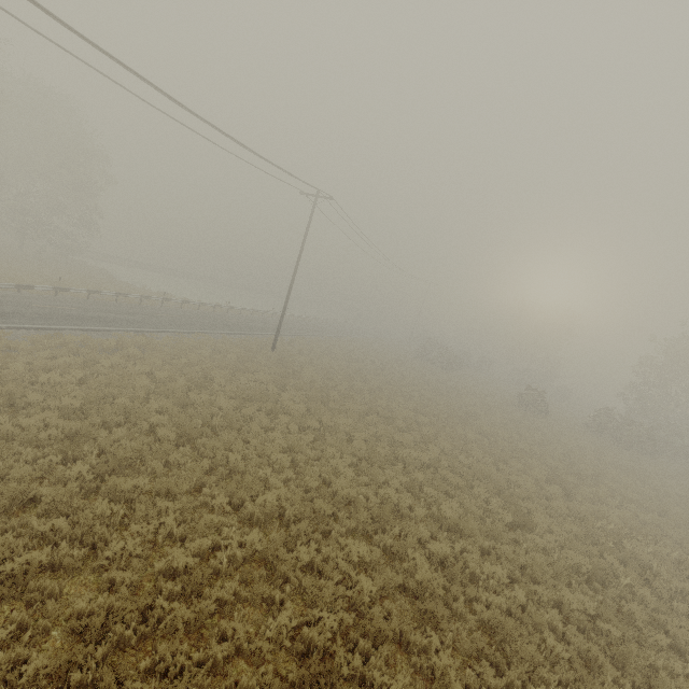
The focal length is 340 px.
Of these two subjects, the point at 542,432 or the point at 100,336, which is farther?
the point at 542,432

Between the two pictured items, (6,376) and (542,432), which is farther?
(542,432)

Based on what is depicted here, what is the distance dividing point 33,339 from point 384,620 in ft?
56.4

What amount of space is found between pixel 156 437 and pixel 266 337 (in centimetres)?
2174

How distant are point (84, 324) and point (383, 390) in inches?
736

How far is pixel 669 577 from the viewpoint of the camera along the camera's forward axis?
35.6ft

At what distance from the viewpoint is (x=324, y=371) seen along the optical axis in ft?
79.0

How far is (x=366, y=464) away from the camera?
12898mm

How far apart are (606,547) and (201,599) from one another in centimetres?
1262

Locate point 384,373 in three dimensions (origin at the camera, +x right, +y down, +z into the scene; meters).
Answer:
(3.76, 2.66, 32.06)

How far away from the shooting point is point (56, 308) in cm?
2002

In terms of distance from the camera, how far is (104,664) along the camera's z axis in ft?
15.4

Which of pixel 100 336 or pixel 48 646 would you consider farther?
pixel 100 336

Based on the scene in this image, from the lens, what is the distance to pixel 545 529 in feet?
39.7

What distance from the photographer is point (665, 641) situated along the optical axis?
26.9 ft

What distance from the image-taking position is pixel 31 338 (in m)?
14.8

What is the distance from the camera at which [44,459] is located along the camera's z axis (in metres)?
8.64

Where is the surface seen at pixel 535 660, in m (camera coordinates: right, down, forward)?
(3.75, 6.19, 6.75)

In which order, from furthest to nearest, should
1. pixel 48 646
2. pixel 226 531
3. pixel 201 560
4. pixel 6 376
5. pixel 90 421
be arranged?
pixel 6 376 → pixel 90 421 → pixel 226 531 → pixel 201 560 → pixel 48 646

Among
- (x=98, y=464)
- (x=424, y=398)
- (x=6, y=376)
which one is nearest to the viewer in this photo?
(x=98, y=464)

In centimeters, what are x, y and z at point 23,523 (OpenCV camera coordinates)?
(-630, 351, 675)

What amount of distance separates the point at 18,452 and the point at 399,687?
973cm
